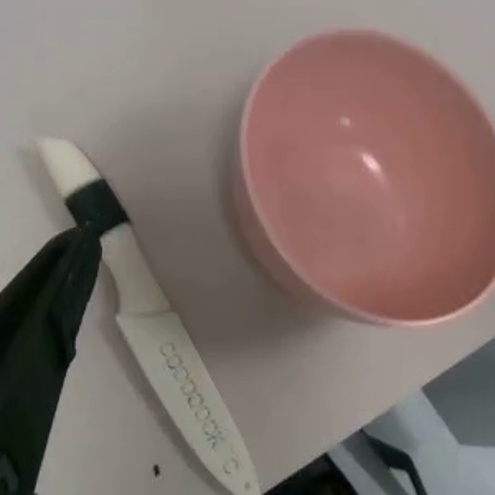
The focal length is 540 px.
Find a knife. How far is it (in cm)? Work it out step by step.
Pixel: (147, 320)
Edge pixels: (124, 336), (172, 311)
Span in the image = √((172 − 124)² + (336 − 311)²) = 54 px
True span ≈ 2.7 cm
Distance = focal length × true span ÷ span in the image = 540 × 2.7 ÷ 54 = 27.0 cm
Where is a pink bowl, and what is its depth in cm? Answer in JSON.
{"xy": [375, 188], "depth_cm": 31.5}
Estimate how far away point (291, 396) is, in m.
0.285
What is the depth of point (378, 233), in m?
0.314
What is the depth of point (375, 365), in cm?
30.8
